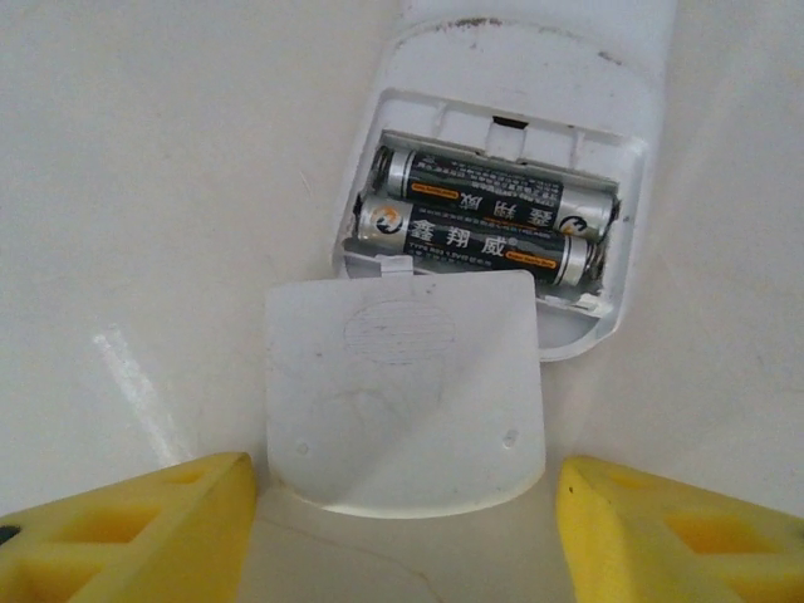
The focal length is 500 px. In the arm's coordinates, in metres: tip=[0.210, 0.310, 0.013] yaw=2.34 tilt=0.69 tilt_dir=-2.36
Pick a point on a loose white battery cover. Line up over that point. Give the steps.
Loose white battery cover: pixel (402, 391)
Going straight down, the gripper lands at: (406, 477)
Error right in the image ≈ -0.001 m
Error up in the image ≈ 0.015 m
Image right, in the arm's axes = (cos(yaw), sin(yaw)) = (cos(2.34), sin(2.34)) = (-0.696, 0.718)
Image up, in the arm's axes = (-sin(yaw), cos(yaw)) = (-0.718, -0.696)
Move = error right · image right + error up · image up = -0.001 · (-0.696, 0.718) + 0.015 · (-0.718, -0.696) = (-0.010, -0.011) m
New position = tip + move = (0.210, 0.310) + (-0.010, -0.011) = (0.200, 0.299) m
Length of the move = √((-0.010)² + (-0.011)²) = 0.015 m
Lined up before moving (within 0.02 m)? 0.015 < 0.02, so yes
